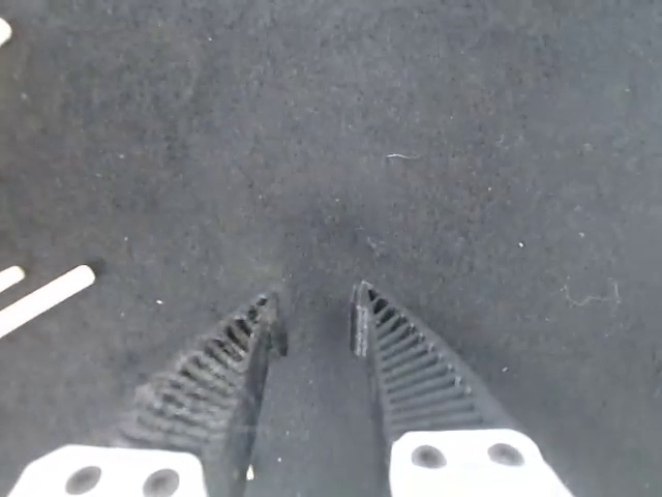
Less than 0.3 m between the lens and point (x=312, y=386)? Return JSON. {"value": true}
what is distance of point (x=94, y=339) to the camera
(Unit: m) Return JSON. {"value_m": 0.135}
Tell me the distance from the viewpoint to point (x=596, y=380). (Unit: m) Return JSON. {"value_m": 0.149}
From the camera, how far is point (x=62, y=177) (m)? Return JSON. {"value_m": 0.134}
